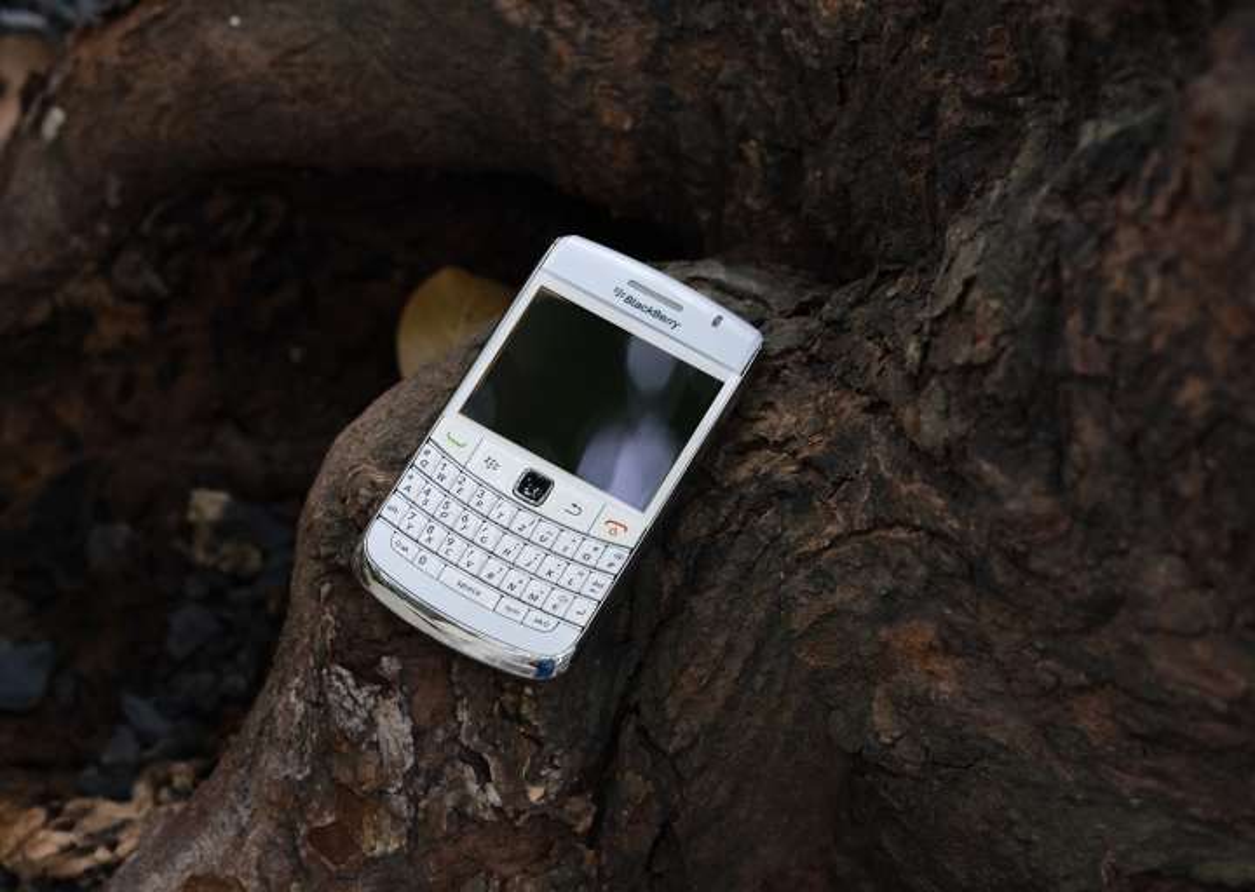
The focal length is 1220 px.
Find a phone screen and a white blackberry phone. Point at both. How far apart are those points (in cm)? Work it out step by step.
Phone screen: pixel (591, 399), depth ≈ 29.3 cm
White blackberry phone: pixel (553, 460), depth ≈ 29.2 cm
Difference in the image plane ≈ 1.7 cm
Depth difference = 29.3 - 29.2 = 0.1 cm
Straight-line distance = √(difference in the image plane² + depth difference²) = √(1.7² + 0.1²) = 1.7 cm
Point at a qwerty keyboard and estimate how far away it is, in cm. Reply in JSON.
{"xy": [495, 546], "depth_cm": 29.0}
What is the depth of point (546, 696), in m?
0.285
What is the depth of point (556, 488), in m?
0.291
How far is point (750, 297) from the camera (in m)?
0.310
